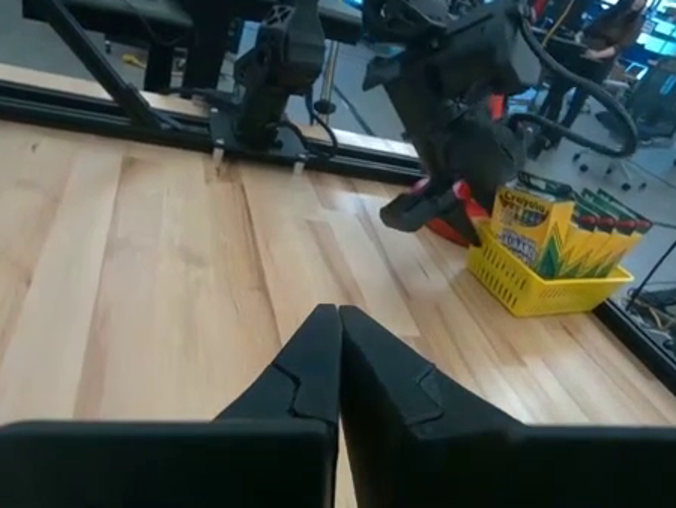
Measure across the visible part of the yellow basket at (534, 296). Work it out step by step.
Real span: about 15.1 cm
Opposite edges: (468, 260), (602, 301)
Span in pixels = sqrt((602 - 468)^2 + (301 - 260)^2) = 140 px
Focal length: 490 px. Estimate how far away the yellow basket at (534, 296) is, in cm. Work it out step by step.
Distance from the camera = focal length * real span / span in pixels = 490 * 15.1 / 140 = 52.9 cm
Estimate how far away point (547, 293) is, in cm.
48.9
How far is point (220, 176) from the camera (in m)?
0.581
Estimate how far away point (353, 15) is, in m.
1.053
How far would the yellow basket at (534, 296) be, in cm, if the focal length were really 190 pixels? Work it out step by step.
Distance from the camera = focal length * real span / span in pixels = 190 * 15.1 / 140 = 20.5 cm
